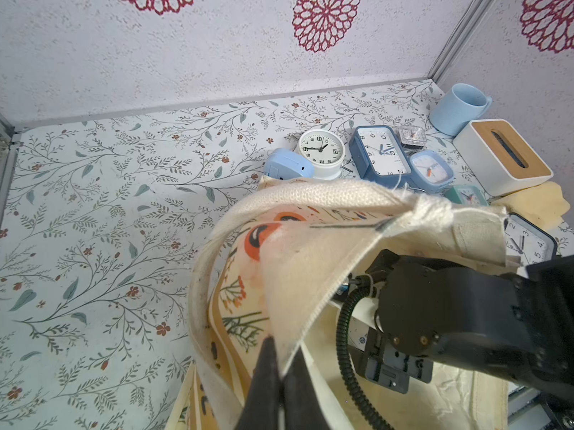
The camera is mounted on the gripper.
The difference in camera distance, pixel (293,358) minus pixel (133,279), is -29.9 centimetres.
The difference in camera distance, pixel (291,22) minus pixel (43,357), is 21.6 centimetres.
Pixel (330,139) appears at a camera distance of 51.5 centimetres.
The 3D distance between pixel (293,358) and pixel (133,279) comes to 38.9 centimetres.
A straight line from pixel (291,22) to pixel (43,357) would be 70.6 centimetres long.
